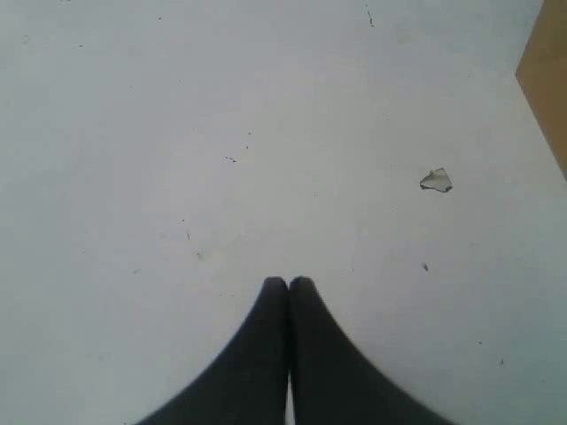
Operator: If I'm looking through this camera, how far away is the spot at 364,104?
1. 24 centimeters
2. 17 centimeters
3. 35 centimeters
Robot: 3. 35 centimeters
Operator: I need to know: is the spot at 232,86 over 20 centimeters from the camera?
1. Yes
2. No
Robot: 1. Yes
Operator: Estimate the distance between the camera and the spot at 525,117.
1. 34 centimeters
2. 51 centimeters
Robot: 1. 34 centimeters
